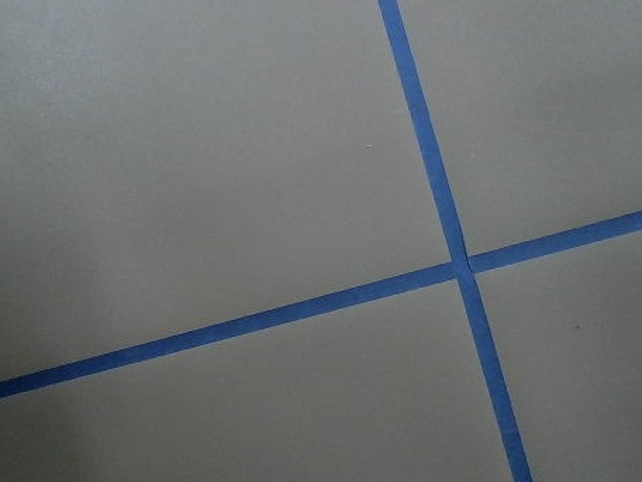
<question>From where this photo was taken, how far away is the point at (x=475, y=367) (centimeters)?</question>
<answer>36.1 centimeters</answer>
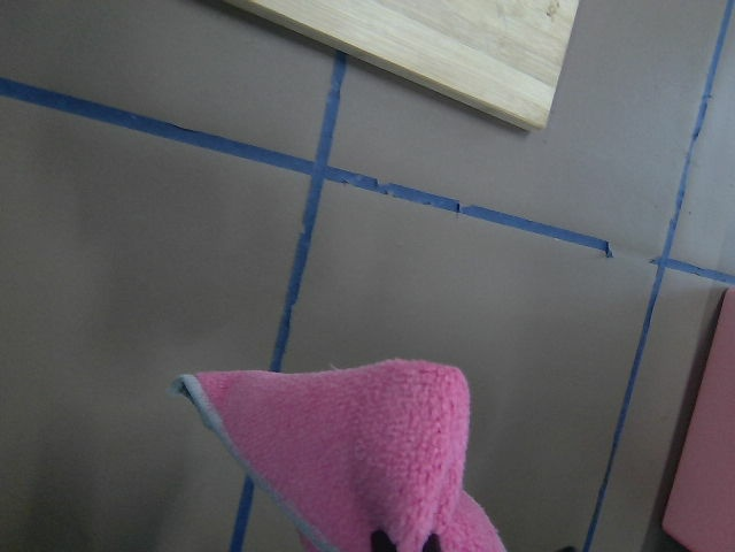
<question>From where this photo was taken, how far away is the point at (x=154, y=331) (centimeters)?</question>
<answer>36.2 centimeters</answer>
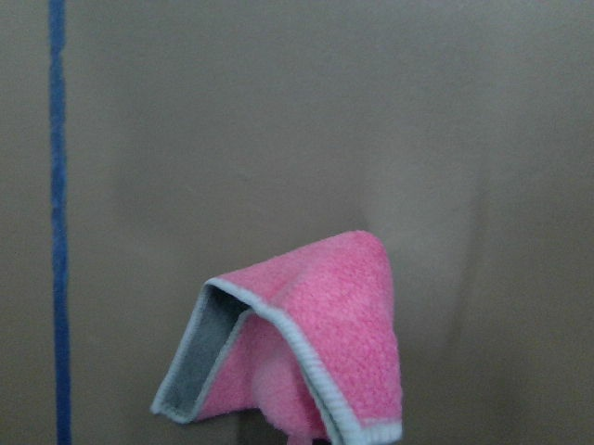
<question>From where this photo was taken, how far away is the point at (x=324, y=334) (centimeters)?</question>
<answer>15.9 centimeters</answer>
